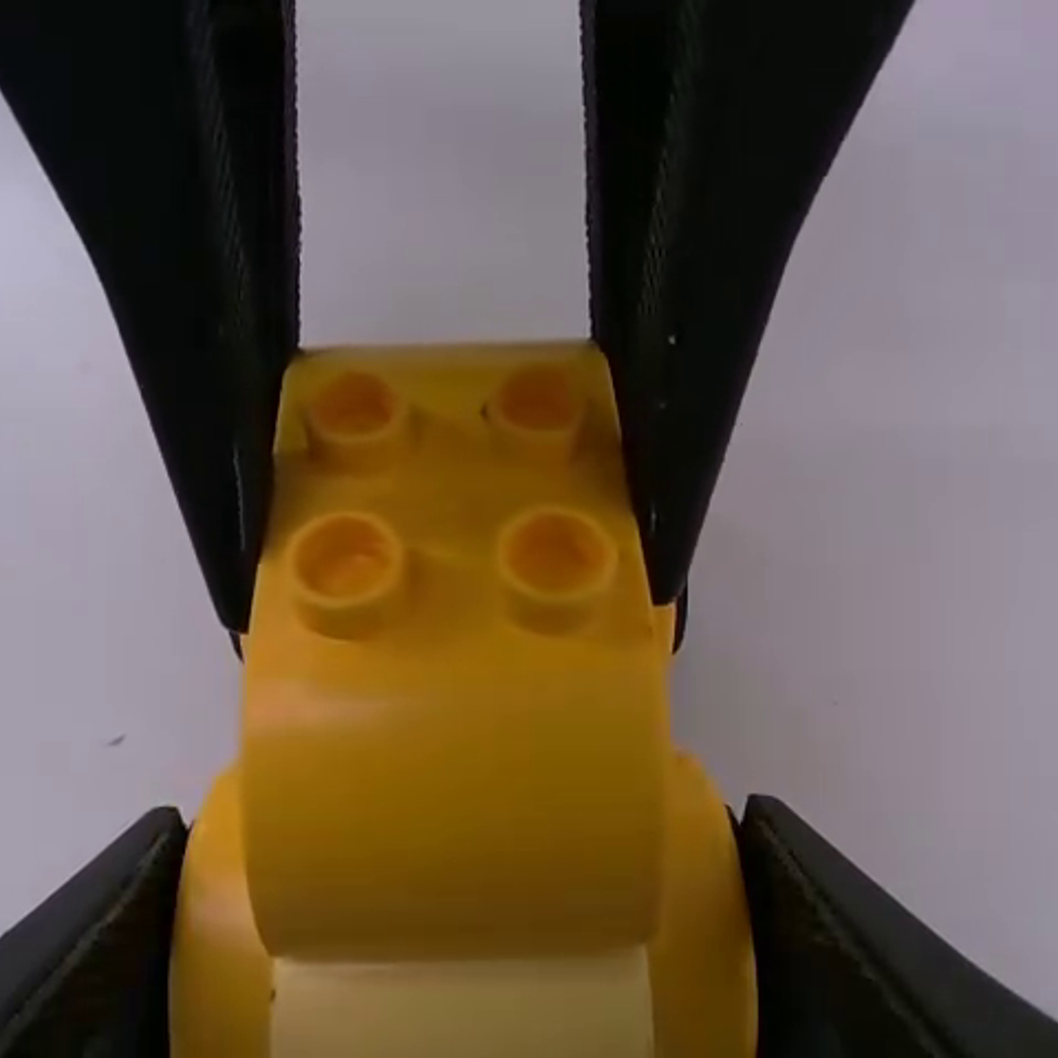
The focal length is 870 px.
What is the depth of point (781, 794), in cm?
11.5
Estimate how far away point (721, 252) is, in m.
0.068
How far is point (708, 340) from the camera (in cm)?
7.2
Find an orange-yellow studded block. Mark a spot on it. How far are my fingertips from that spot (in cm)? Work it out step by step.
Where the fingertips would meet: at (467, 856), depth ~ 9.5 cm
Orange-yellow studded block: at (455, 717), depth ~ 7.0 cm
Forward = object depth - fingertip depth = 7.0 - 9.5 = -2.5 cm
Right of the fingertips ~ -0.1 cm
Down from the fingertips ~ -2.0 cm
Total distance = sqrt(forward**2 + right**2 + down**2) = sqrt((-2.5)**2 + (-0.1)**2 + (-2.0)**2) = 3.2 cm
